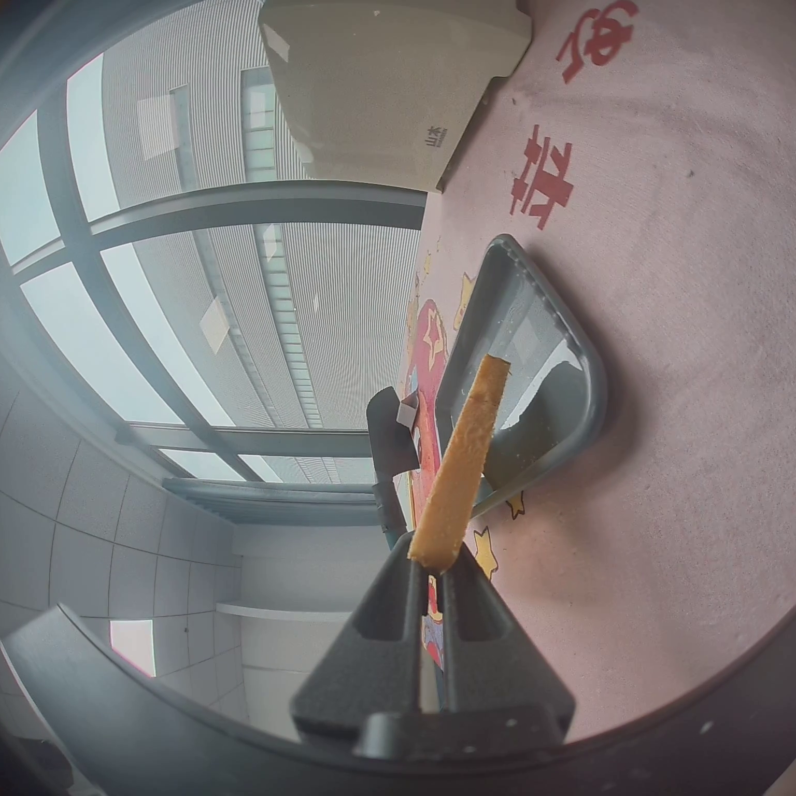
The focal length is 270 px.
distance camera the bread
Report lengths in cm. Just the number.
8
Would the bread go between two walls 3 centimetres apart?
Yes.
